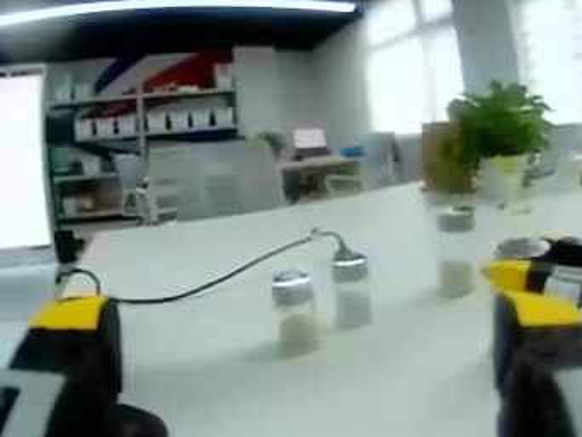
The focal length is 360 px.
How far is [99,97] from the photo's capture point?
14.583 ft

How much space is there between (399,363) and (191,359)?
0.234m

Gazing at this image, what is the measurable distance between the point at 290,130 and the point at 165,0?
285.0 cm

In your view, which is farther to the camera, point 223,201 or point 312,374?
point 223,201

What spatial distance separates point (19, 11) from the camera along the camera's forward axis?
2.608 metres

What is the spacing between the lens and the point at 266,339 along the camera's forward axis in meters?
0.436

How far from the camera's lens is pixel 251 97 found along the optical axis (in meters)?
5.175

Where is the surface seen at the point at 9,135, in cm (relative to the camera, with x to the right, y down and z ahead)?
(-34.5, -7.7, 32.3)

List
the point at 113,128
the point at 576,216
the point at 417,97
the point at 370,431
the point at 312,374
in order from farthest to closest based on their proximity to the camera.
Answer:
the point at 113,128, the point at 417,97, the point at 576,216, the point at 312,374, the point at 370,431

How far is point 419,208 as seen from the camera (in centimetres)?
102.5

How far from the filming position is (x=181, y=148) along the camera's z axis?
1.548 m

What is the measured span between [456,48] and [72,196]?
5.333 meters

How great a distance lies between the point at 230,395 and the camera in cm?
32.7

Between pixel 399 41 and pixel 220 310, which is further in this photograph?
pixel 399 41

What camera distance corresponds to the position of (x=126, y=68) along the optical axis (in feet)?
15.189

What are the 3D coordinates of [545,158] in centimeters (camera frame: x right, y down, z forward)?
(102.5, -18.7, 115.3)

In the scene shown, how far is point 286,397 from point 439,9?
3.678 metres

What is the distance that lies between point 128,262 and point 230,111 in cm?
470.3

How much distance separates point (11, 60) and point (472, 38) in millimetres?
5877

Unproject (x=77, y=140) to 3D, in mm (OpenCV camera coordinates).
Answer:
(-3159, -983, 4453)

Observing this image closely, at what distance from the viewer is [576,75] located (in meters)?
1.752

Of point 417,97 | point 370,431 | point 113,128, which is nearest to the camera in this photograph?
point 370,431

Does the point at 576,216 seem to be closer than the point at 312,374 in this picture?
No
